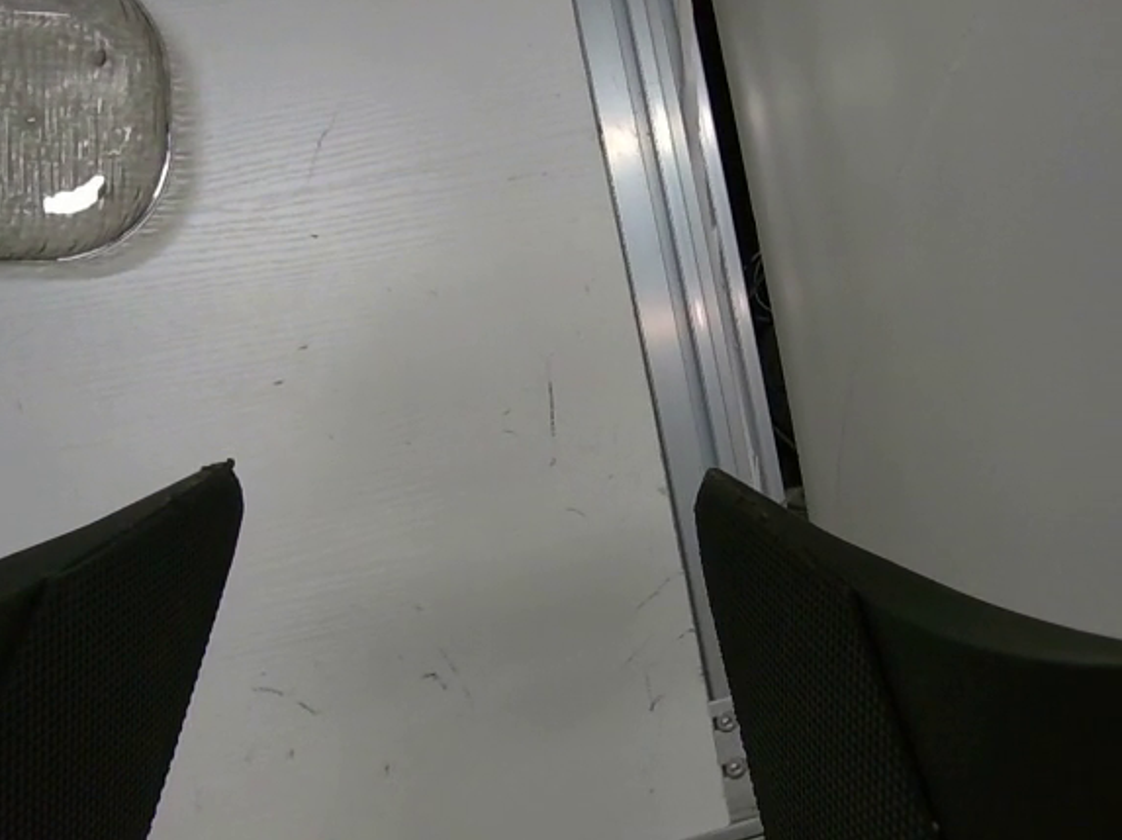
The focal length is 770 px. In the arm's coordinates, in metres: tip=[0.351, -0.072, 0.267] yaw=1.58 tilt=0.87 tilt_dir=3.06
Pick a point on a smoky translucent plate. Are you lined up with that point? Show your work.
Smoky translucent plate: pixel (20, 75)
Going straight down, the gripper lands at: (429, 419)
Gap right in the image ≈ -0.201 m
Gap up in the image ≈ 0.167 m
Image right, in the arm's axes = (cos(yaw), sin(yaw)) = (cos(1.58), sin(1.58)) = (-0.009, 1.000)
Image up, in the arm's axes = (-sin(yaw), cos(yaw)) = (-1.000, -0.009)
Move = gap right × image right + gap up × image up = -0.201 × (-0.009, 1.000) + 0.167 × (-1.000, -0.009) = (-0.165, -0.203) m
Goal = tip + move = (0.351, -0.072) + (-0.165, -0.203) = (0.186, -0.275) m
Length of the move = √((-0.165)² + (-0.203)²) = 0.262 m
Lined up (within 0.02 m)? 0.262 ≥ 0.02, so no
